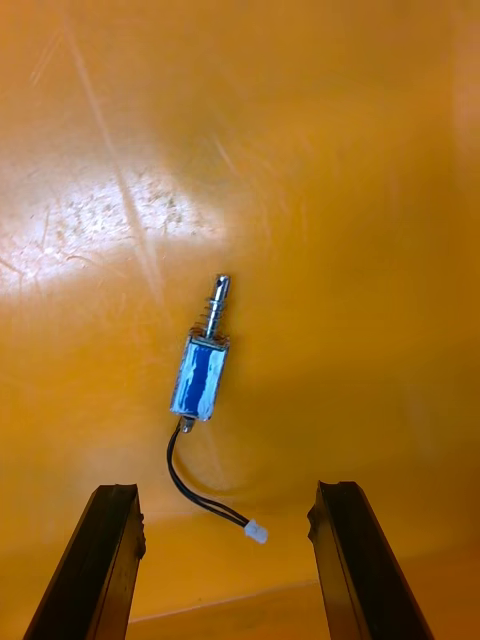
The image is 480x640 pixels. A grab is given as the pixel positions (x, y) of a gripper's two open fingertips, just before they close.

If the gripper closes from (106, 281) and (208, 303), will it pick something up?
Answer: No

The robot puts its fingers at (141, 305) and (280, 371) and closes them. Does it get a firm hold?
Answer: Yes

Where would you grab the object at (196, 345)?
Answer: [[158, 329], [257, 354]]

